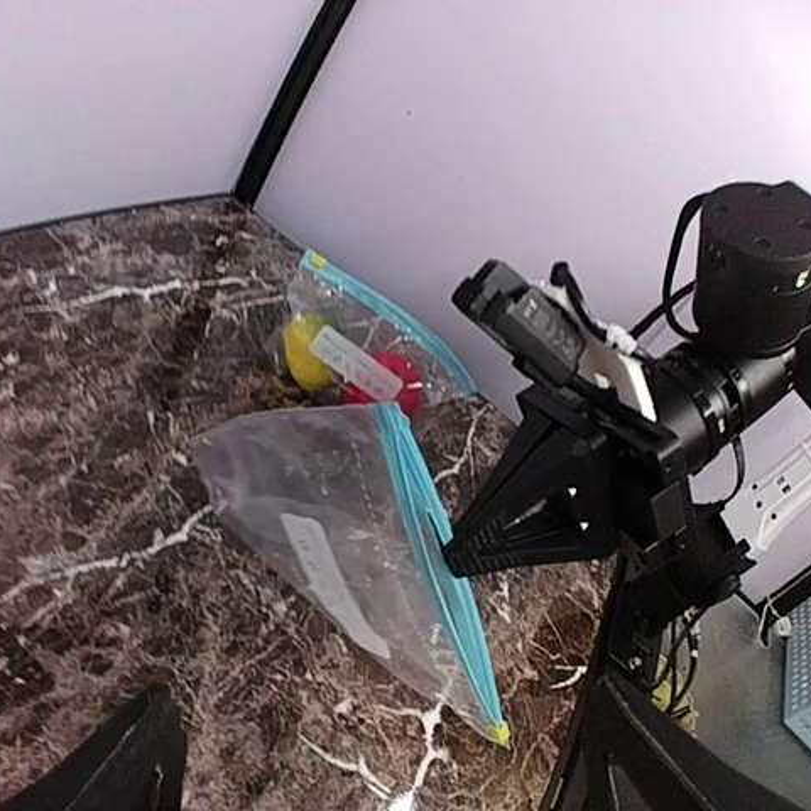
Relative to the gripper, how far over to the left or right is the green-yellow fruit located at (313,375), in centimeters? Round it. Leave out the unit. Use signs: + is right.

-6

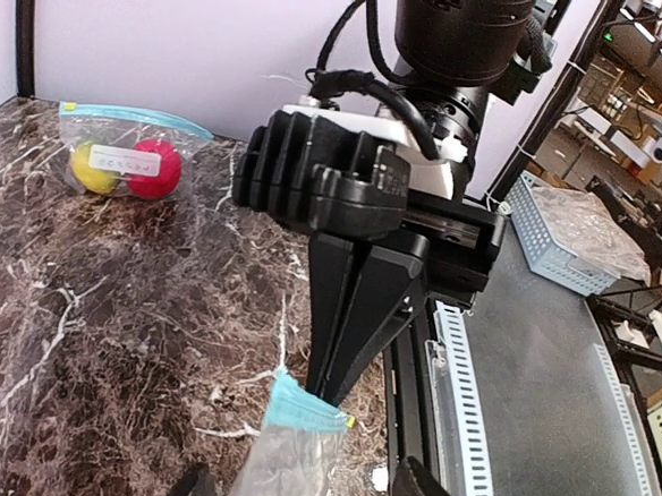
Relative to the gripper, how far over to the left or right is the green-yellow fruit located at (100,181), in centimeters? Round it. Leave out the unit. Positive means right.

-24

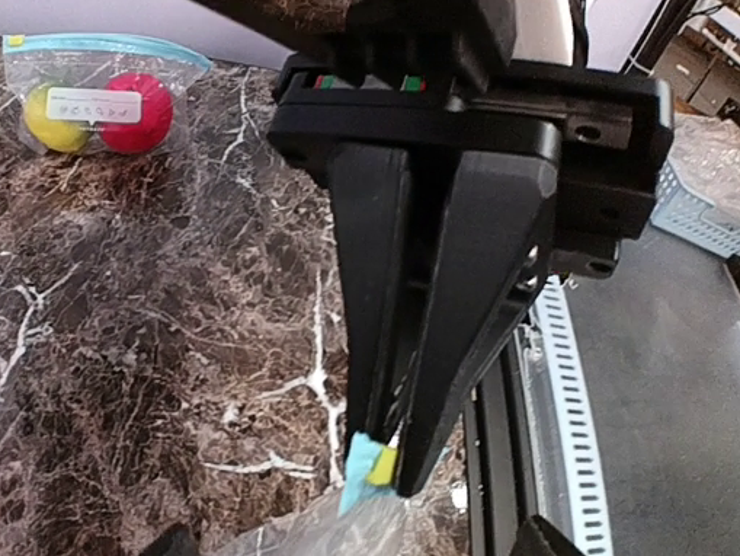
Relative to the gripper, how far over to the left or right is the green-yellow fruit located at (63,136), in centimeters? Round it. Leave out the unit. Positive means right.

-26

